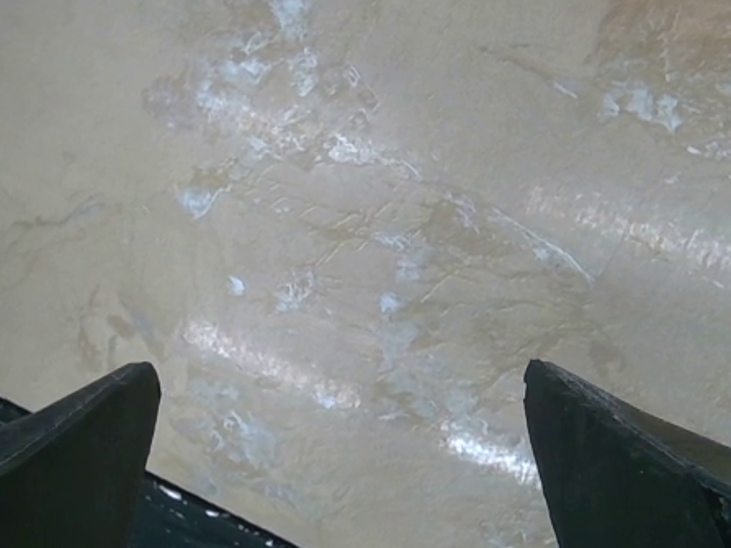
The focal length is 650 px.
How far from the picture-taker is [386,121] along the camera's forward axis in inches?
11.17

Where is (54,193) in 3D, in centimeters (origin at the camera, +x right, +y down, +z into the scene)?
(-17.0, -4.4, 34.6)

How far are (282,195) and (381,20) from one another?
8.9 cm

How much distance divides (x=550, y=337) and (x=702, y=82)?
0.361 ft

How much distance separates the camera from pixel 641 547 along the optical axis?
92 mm

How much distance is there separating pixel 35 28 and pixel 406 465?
0.31 meters

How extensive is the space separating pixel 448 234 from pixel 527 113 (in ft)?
0.19

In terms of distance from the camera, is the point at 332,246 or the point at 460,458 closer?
the point at 460,458

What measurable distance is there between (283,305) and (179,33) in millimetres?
146

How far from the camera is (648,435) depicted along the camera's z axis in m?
0.10

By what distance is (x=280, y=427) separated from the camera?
299mm

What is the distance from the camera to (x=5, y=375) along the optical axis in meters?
0.36

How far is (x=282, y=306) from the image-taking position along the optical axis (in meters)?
0.30

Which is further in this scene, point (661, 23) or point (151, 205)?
point (151, 205)

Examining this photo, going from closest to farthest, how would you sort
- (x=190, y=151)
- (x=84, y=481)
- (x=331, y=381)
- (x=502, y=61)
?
(x=84, y=481)
(x=502, y=61)
(x=331, y=381)
(x=190, y=151)

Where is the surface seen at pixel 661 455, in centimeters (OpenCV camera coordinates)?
(4.1, 2.5, 8.9)

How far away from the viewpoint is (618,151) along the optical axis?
0.25 metres

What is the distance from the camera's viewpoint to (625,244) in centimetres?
25.1

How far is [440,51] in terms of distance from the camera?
27.6cm

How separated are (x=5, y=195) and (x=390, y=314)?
237 millimetres

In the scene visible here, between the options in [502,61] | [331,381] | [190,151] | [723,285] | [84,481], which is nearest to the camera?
[84,481]

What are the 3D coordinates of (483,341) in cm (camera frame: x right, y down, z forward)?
(4.9, 2.8, 26.9)

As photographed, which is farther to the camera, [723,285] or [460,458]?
[460,458]
